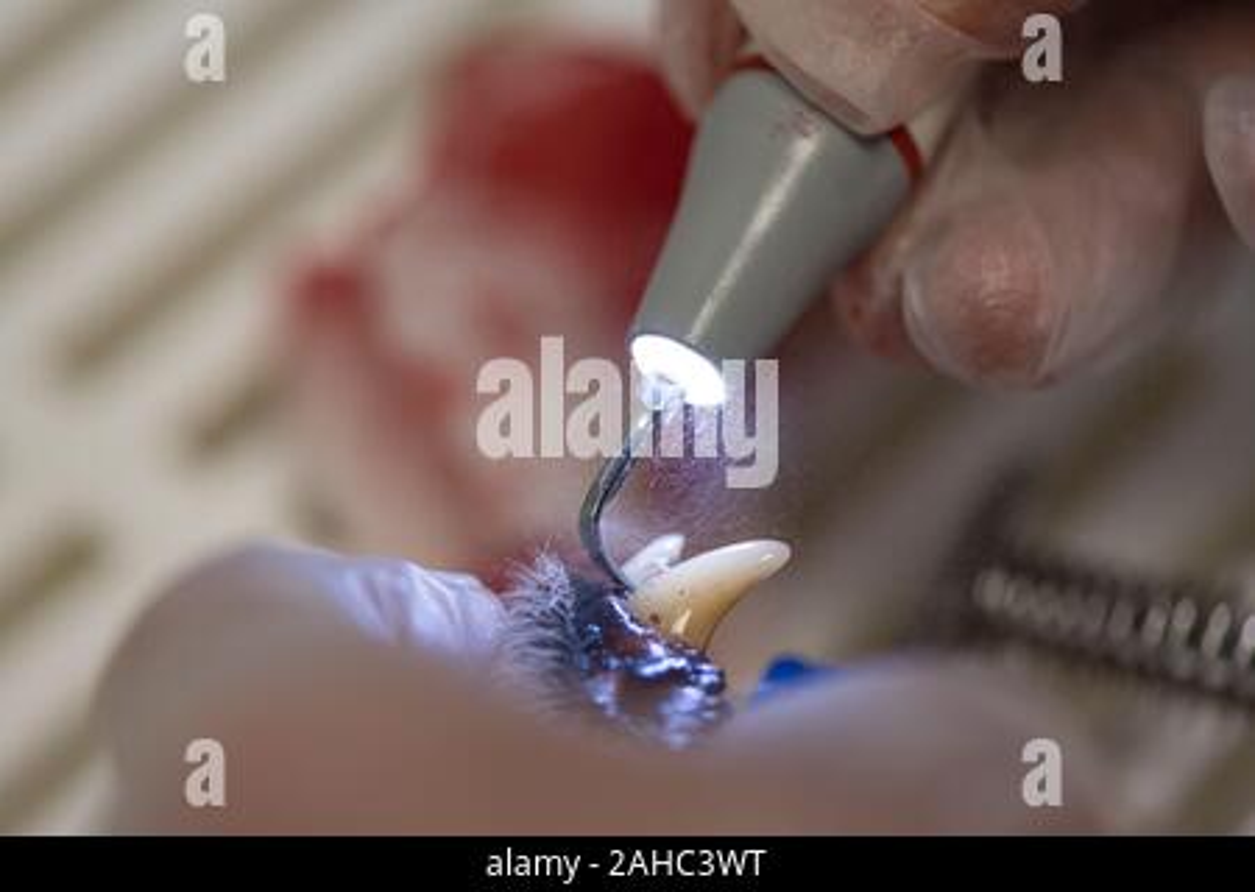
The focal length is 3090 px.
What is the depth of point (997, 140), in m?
0.298
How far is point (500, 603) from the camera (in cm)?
28.1
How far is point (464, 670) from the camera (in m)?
0.265
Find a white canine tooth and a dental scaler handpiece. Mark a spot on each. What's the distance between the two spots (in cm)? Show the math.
White canine tooth: at (706, 589), depth ≈ 28.4 cm
Dental scaler handpiece: at (754, 243), depth ≈ 28.2 cm
Difference across the image ≈ 3.2 cm
Depth difference = 28.4 - 28.2 = 0.2 cm
Distance = √(difference across the image² + depth difference²) = √(3.2² + 0.2²) = 3.2 cm
